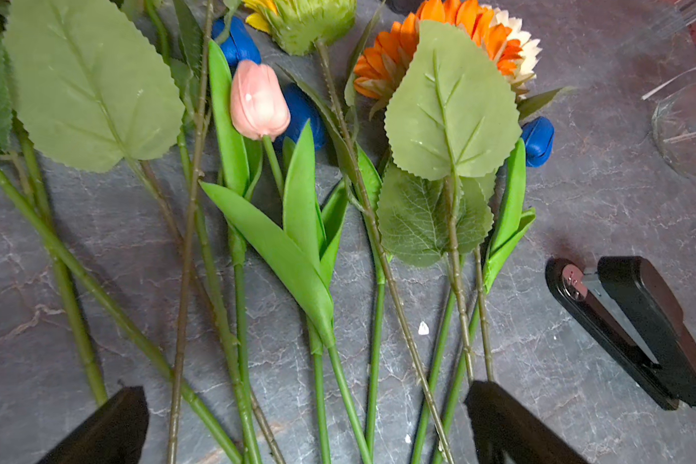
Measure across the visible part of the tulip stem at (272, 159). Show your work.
True size ≈ 3.4 cm
Opposite edges: (265, 135), (283, 192)
Apparent size = √((283 - 265)² + (192 - 135)²) = 60 px
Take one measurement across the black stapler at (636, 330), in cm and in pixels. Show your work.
True size ≈ 6.8 cm
Opposite edges: (611, 355), (674, 295)
Apparent size = √((674 - 611)² + (355 - 295)²) = 87 px
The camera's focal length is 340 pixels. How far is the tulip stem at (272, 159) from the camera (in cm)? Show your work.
Distance from the camera = focal length × true size / apparent size = 340 × 3.4 / 60 = 19.3 cm
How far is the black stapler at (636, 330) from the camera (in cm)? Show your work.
Distance from the camera = focal length × true size / apparent size = 340 × 6.8 / 87 = 26.6 cm
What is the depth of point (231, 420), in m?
0.180
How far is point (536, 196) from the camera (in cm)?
31.5
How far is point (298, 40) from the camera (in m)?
0.243
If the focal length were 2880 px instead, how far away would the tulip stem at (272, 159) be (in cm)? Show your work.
Distance from the camera = focal length × true size / apparent size = 2880 × 3.4 / 60 = 163.2 cm
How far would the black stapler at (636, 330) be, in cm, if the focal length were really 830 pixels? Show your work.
Distance from the camera = focal length × true size / apparent size = 830 × 6.8 / 87 = 64.9 cm
